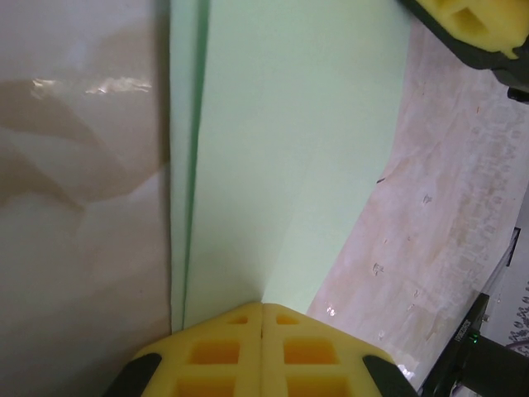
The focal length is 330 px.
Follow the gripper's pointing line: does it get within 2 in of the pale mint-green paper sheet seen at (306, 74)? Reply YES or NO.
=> NO.
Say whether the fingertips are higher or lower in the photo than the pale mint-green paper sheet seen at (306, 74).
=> Lower.
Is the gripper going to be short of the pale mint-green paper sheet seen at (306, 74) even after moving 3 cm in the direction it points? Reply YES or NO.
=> NO.
